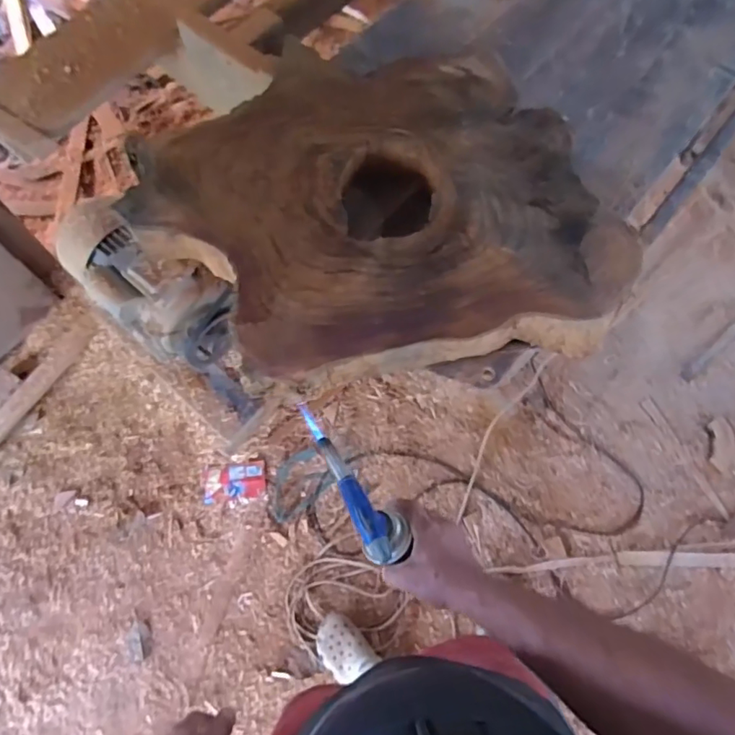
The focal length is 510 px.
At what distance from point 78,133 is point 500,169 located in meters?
1.62

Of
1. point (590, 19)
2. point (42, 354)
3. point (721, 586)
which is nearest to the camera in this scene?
point (590, 19)

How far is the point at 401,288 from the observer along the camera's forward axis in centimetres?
71.5

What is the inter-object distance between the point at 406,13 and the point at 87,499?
1.42 meters

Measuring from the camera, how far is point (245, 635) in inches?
51.24

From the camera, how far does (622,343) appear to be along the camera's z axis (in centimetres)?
162.6

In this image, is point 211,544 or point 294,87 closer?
point 294,87

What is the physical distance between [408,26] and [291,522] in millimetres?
1196

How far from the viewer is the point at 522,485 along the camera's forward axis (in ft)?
4.80

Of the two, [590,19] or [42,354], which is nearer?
[590,19]

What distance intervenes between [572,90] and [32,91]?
107.6cm

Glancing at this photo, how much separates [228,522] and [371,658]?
1.656 ft

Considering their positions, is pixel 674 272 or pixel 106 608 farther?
pixel 674 272

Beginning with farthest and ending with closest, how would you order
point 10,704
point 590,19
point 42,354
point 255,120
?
point 42,354, point 10,704, point 590,19, point 255,120

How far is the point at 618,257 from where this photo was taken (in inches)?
28.77

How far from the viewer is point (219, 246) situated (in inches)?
28.64

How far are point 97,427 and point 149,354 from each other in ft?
0.95

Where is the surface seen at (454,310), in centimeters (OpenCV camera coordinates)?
(11.7, -7.8, 69.3)

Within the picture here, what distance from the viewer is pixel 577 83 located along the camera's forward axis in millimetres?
964

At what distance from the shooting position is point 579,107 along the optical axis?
3.095ft

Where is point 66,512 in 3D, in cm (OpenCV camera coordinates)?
(-82.3, 39.7, 140.1)

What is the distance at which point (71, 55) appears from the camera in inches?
42.71

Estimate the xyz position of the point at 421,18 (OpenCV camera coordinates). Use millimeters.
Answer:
(105, -680, 1000)
